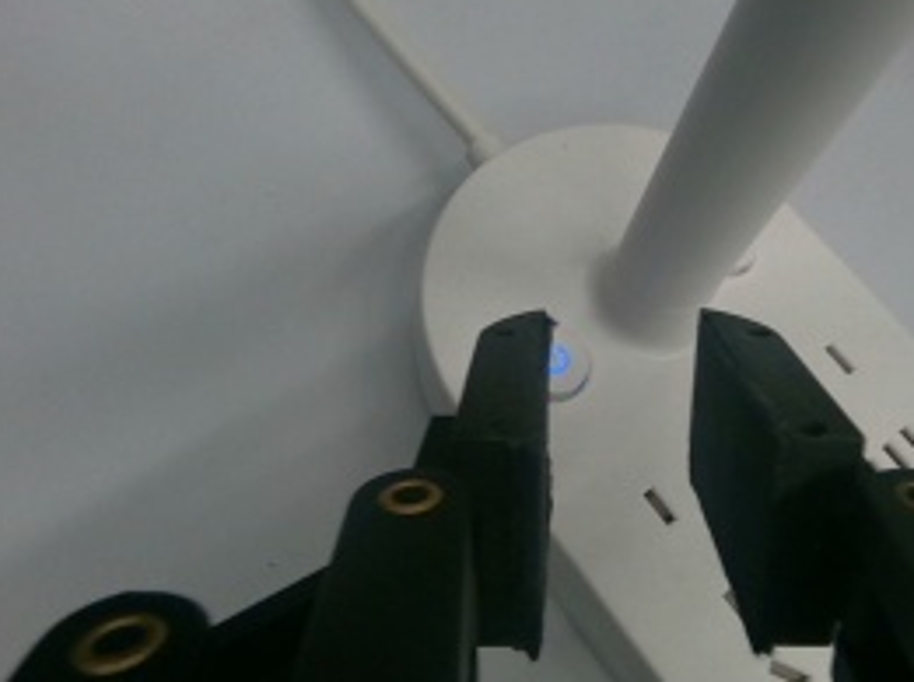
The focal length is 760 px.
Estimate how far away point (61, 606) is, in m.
0.16
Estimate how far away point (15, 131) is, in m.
0.20
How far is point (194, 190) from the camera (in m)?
0.20
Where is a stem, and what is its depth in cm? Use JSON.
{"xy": [793, 99], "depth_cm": 10.2}
